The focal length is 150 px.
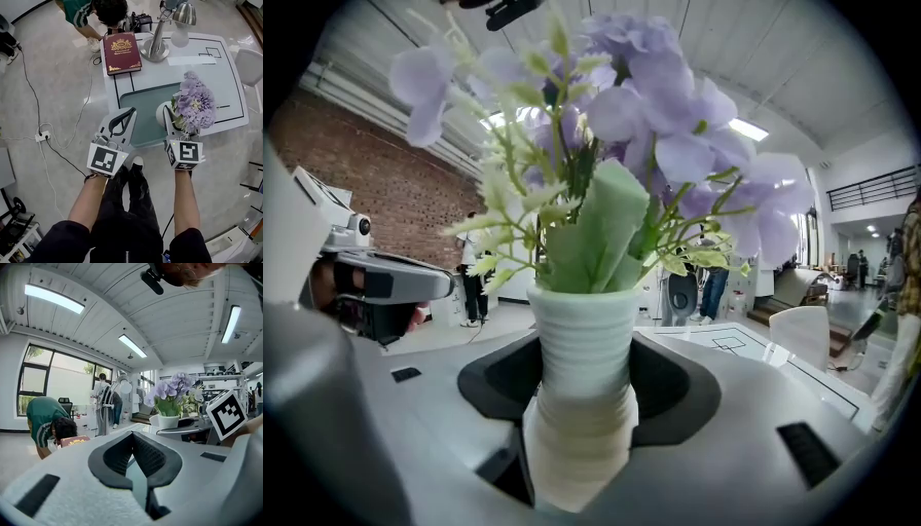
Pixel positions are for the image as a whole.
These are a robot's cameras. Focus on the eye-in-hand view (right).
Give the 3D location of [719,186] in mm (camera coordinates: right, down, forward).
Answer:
(2661, -1504, 2531)

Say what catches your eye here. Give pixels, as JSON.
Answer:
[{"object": "white ribbed pot", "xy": [579, 412]}]

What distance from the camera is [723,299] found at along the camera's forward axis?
2188 millimetres

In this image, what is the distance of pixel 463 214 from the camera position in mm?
2286

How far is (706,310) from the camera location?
232.7 centimetres

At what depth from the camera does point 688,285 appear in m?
1.40

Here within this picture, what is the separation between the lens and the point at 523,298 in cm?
292.6

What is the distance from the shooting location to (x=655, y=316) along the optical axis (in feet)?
7.87

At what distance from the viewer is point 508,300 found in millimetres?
2955

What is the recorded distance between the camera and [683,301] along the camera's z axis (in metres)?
1.40
